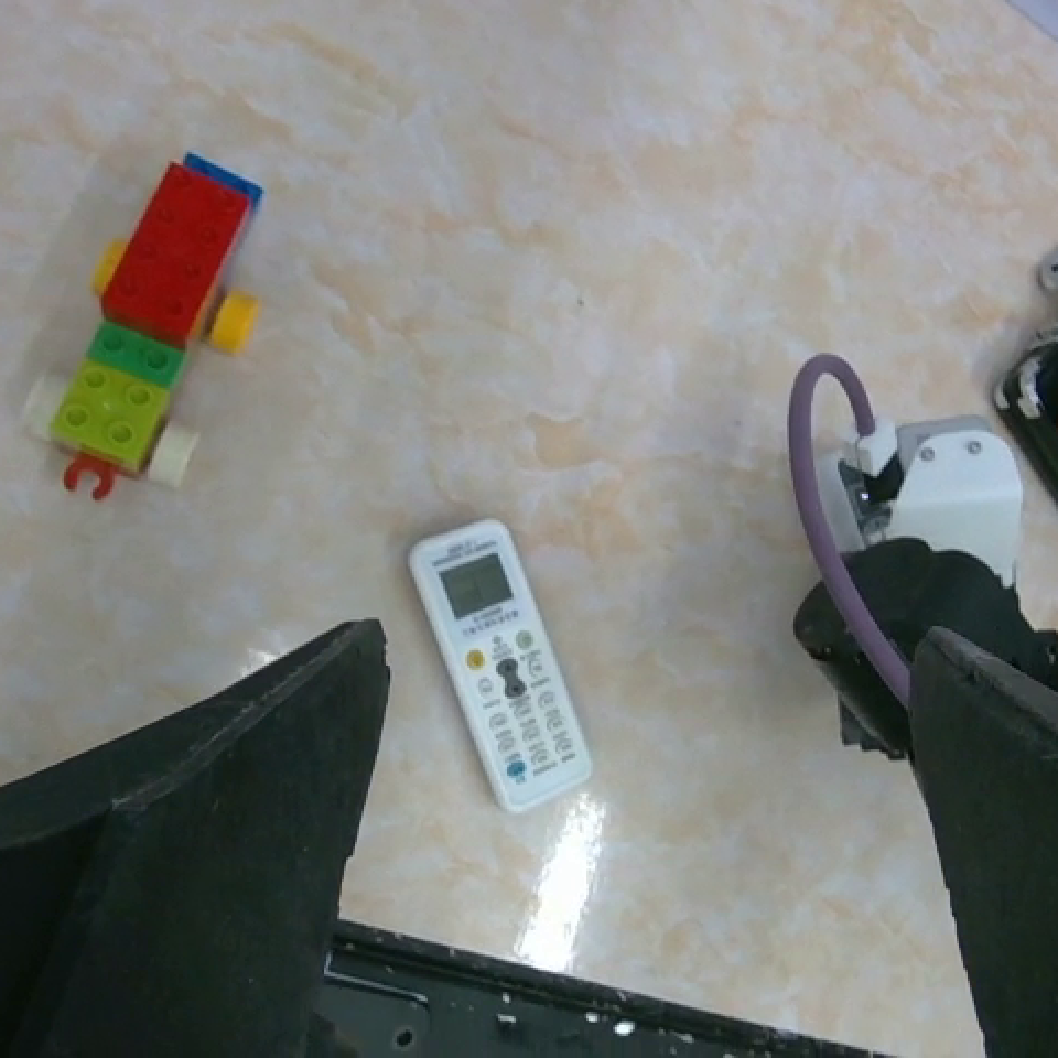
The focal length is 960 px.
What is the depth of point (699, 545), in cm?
51.4
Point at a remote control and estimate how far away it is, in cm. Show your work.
Position in the image: (463, 563)
Opposite edges: (453, 532), (550, 796)
Span in the image = sqrt((550 - 453)^2 + (796 - 532)^2) = 281 px
Real span: about 12.9 cm
Distance from the camera = focal length * real span / span in the image = 960 * 12.9 / 281 = 44.1 cm
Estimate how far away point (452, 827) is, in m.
0.437
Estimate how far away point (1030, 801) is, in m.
0.101
